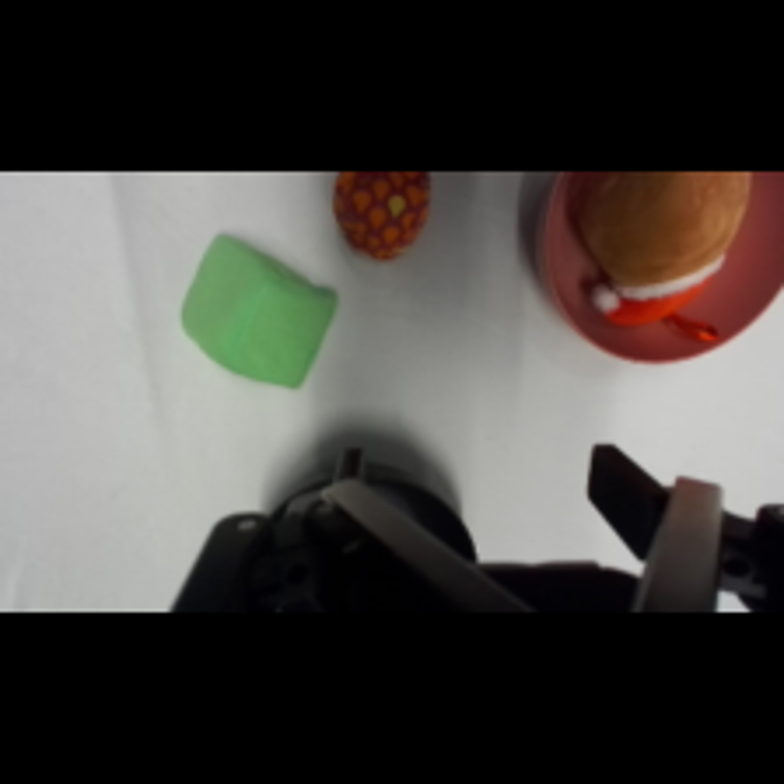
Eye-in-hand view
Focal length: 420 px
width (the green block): 10 cm
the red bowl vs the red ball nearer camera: The red ball
